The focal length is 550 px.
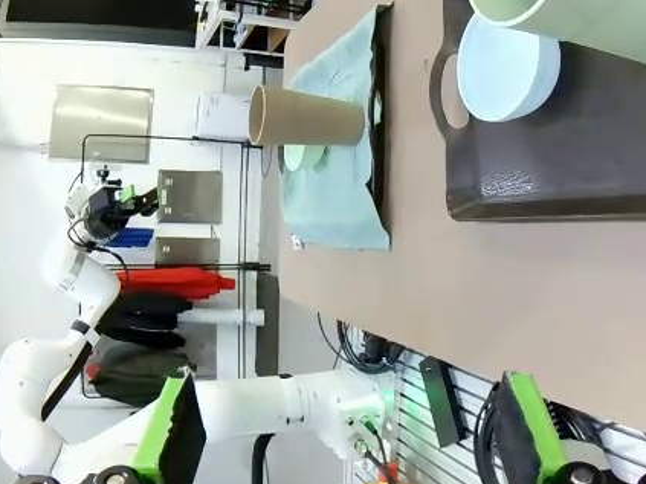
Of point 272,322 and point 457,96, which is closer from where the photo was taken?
point 457,96

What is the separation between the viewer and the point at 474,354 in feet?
1.852

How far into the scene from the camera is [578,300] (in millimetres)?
431

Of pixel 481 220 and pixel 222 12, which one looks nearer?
pixel 481 220

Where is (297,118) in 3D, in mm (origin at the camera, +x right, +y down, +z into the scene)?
(-36, -171, 753)

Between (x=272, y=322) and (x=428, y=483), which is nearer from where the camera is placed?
(x=428, y=483)

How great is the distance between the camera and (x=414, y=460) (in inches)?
36.63

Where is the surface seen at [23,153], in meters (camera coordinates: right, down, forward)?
(-2.324, -0.686, 3.833)

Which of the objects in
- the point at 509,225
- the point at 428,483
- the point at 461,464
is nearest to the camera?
the point at 509,225

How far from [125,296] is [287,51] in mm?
3101

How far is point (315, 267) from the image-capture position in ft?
3.304

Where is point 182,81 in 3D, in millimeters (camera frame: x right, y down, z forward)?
(-1141, -1295, 4259)

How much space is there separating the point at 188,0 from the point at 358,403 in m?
4.134

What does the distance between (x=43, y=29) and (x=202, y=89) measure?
1426 millimetres

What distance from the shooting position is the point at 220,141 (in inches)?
171.46

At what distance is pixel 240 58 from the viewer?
4393 millimetres

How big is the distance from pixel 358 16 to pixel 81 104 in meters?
3.756

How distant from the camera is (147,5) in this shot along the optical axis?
4106mm

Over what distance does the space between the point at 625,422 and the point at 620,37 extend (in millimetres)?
285

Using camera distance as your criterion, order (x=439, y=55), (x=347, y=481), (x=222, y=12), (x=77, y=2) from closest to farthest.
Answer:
1. (x=439, y=55)
2. (x=347, y=481)
3. (x=222, y=12)
4. (x=77, y=2)

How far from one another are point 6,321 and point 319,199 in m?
3.837

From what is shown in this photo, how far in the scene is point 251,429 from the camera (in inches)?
37.16

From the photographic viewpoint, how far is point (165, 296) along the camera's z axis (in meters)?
3.945
